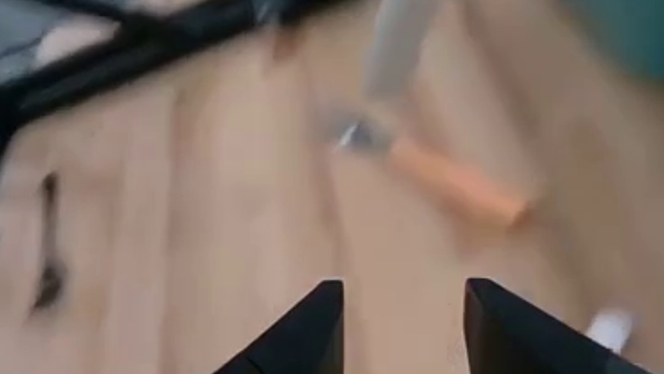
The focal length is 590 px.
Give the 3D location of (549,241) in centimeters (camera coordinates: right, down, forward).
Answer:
(12.9, 3.2, 34.3)

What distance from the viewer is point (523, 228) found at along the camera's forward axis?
0.354 metres

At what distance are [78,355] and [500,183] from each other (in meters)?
0.316

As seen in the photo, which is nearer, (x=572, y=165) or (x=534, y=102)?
(x=572, y=165)

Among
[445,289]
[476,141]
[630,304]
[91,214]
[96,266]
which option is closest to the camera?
[630,304]

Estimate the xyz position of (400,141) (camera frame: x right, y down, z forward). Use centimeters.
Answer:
(5.1, -3.3, 43.4)

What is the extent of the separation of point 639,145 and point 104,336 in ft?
1.258

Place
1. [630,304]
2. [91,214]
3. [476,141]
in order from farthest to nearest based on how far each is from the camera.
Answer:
1. [91,214]
2. [476,141]
3. [630,304]

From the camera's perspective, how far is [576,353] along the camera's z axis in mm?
74

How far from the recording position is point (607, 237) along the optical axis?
0.332 metres

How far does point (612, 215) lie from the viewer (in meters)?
0.339

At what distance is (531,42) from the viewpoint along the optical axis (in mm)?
451

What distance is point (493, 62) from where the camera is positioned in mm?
453

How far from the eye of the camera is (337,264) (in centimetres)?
38.7

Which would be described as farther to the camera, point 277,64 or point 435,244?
point 277,64

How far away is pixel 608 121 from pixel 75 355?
15.76 inches

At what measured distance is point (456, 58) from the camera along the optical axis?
469 mm

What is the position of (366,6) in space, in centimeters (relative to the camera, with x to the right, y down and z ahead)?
(3.3, -17.0, 55.6)

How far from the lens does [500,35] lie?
1.538 feet

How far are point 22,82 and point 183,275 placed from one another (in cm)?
36.2

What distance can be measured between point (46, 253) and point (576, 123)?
430mm

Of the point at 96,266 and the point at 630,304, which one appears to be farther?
the point at 96,266

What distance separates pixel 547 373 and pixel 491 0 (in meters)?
0.478
